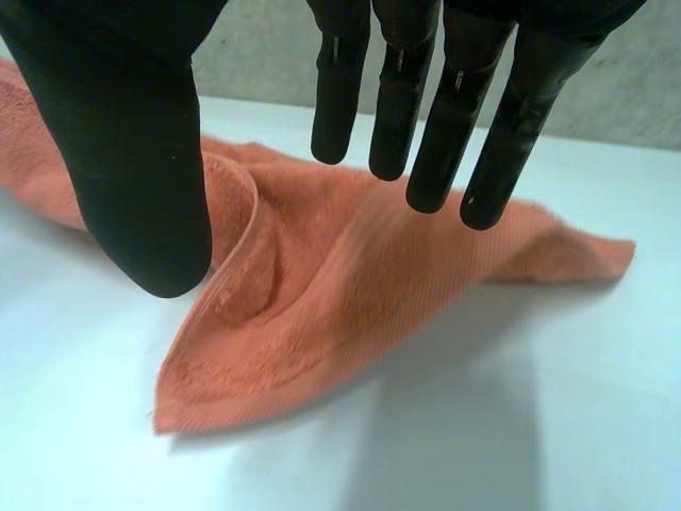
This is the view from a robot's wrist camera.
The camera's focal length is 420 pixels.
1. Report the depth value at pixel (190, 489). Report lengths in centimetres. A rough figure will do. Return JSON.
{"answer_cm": 18}
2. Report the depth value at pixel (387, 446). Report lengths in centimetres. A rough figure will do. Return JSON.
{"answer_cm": 19}
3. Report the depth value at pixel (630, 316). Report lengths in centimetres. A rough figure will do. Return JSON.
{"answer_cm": 25}
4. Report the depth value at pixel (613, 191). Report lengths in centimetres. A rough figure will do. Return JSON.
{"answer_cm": 44}
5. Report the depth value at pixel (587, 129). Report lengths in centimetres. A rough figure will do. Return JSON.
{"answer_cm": 63}
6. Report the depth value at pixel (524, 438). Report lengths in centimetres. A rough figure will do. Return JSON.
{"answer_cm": 19}
